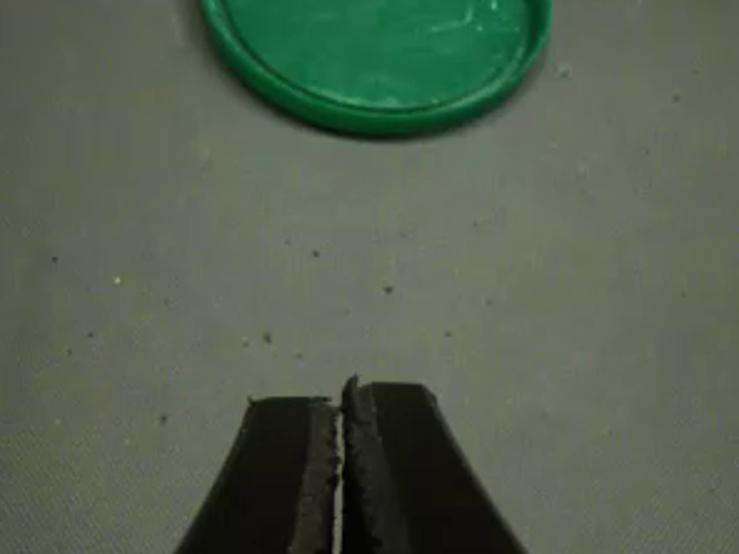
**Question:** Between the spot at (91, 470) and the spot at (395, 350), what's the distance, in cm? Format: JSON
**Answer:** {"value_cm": 7.7}

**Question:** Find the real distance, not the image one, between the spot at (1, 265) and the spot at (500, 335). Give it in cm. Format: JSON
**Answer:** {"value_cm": 11.9}

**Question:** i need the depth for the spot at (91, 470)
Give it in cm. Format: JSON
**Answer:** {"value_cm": 32.6}

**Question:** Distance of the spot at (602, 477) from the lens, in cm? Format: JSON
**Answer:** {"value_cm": 34.5}

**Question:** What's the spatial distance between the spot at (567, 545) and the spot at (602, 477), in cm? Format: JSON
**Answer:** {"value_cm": 1.9}

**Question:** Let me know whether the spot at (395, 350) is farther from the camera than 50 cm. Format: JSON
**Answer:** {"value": false}

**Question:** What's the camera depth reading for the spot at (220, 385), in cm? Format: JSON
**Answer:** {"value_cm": 34.4}

